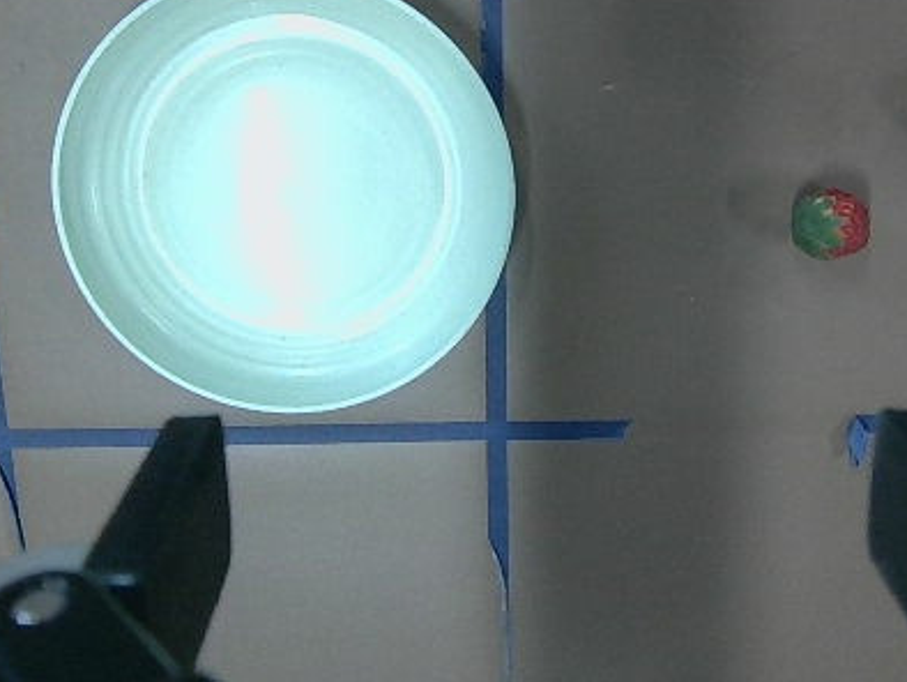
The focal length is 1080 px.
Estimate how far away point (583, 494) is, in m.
0.516
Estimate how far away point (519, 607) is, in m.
0.531
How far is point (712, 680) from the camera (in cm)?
54.1
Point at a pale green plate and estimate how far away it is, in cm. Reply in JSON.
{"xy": [284, 162], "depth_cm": 47.0}
